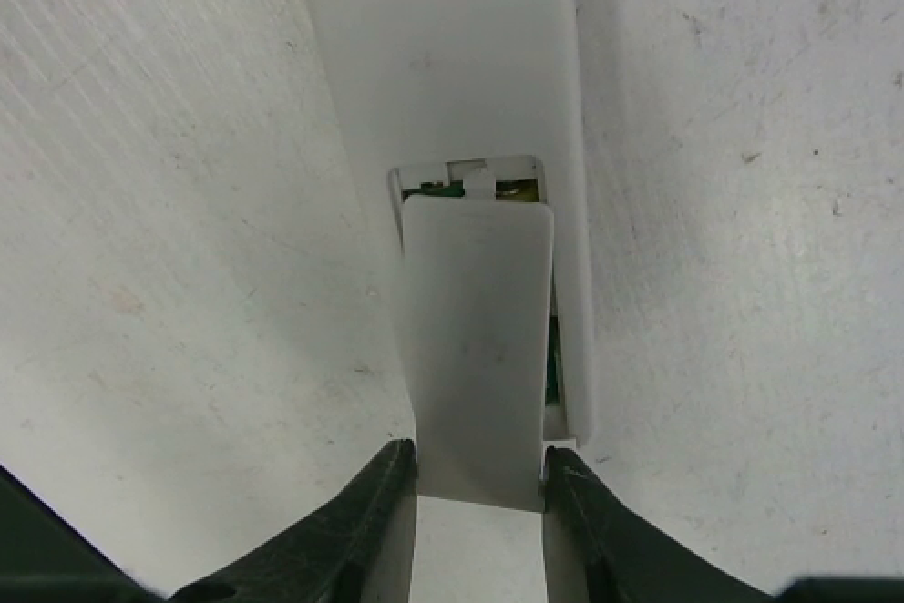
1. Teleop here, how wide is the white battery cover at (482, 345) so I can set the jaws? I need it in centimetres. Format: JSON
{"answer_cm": 2.6}
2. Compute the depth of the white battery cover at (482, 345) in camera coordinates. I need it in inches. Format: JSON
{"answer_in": 4.8}
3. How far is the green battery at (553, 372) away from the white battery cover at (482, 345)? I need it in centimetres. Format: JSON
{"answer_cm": 1.5}
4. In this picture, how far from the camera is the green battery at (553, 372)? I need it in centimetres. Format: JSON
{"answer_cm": 13.0}
